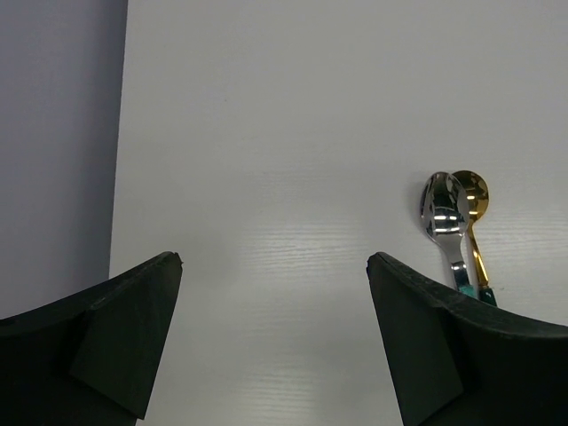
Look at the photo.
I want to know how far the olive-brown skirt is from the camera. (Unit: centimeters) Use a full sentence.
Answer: I can't spot any olive-brown skirt.
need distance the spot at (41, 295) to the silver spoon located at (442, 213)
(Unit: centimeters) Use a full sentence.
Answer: The estimated distance from the silver spoon located at (442, 213) to the spot at (41, 295) is 39.1 cm.
